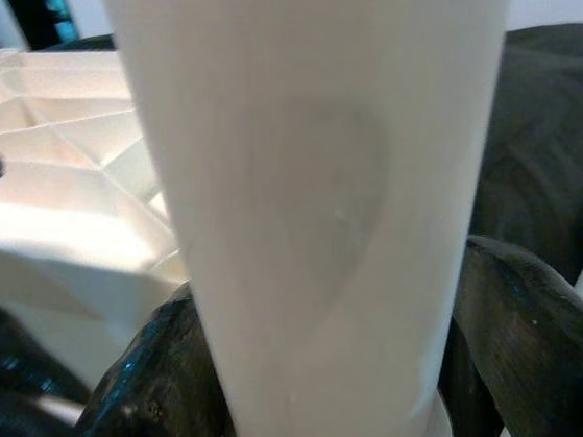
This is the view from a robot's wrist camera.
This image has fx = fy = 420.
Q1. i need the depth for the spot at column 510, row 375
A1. 65 mm

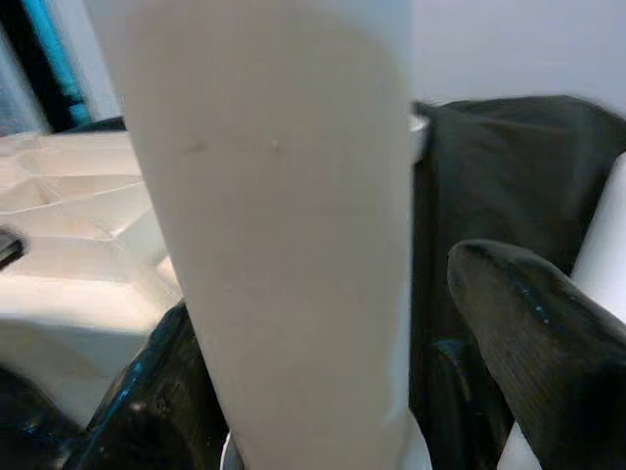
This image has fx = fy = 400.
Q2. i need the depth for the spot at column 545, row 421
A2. 60 mm

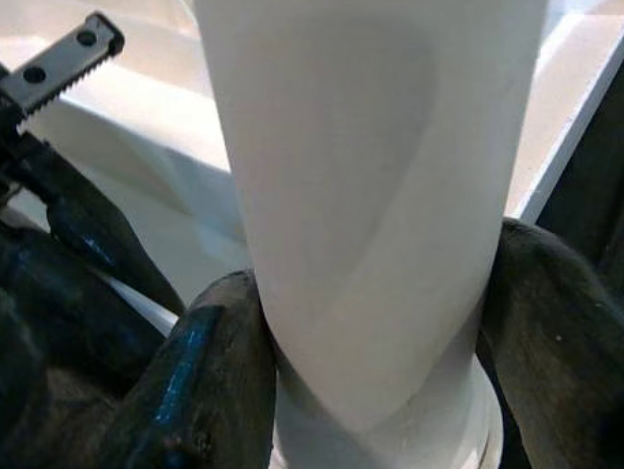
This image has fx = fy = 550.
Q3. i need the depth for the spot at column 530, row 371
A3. 68 mm

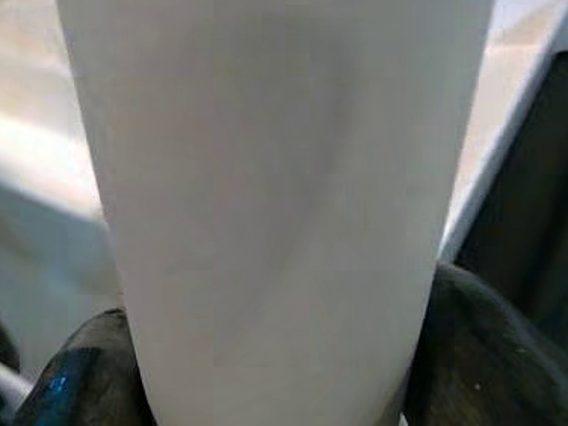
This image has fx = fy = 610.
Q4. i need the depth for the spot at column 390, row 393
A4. 73 mm

